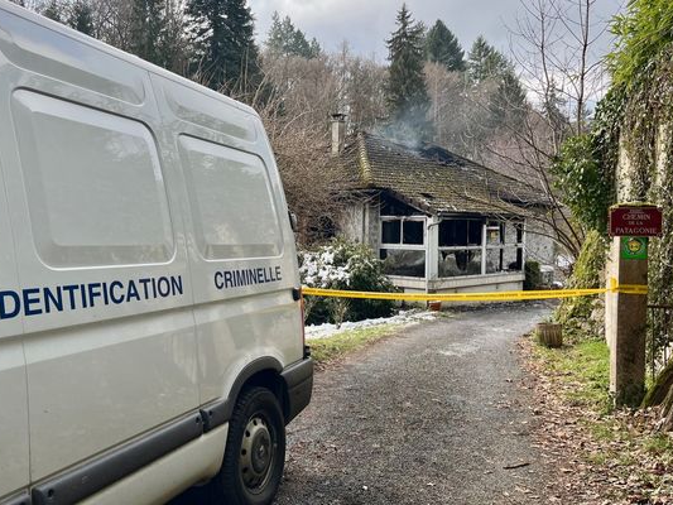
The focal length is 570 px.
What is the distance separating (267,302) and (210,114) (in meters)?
1.22

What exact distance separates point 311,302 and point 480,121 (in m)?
11.5

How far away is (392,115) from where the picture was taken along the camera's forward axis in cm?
4141

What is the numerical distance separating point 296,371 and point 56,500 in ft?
6.88

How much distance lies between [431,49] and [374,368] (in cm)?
5106

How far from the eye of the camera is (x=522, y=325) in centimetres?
1389

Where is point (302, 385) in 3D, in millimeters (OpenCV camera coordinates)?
(-247, 967, 4142)

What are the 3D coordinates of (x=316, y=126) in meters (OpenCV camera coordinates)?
(-0.74, -4.61, 20.91)

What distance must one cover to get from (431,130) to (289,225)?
1464 inches

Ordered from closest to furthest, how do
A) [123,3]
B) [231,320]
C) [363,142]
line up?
[231,320] < [363,142] < [123,3]

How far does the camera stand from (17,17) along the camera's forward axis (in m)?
2.20

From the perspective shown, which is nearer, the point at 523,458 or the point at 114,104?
the point at 114,104

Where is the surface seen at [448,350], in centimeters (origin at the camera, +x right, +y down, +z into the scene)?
(195, 170, 989)

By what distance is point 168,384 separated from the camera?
8.89 ft

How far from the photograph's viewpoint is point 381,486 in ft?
13.6

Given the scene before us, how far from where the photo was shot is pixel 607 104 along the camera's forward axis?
8.80m

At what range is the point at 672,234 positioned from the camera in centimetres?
625

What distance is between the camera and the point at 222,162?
343 centimetres

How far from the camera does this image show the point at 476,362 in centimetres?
881

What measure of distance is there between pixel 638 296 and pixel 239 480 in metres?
4.24

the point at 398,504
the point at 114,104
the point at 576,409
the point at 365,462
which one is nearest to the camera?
the point at 114,104

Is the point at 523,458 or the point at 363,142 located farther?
the point at 363,142

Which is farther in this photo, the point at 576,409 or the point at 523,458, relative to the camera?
the point at 576,409
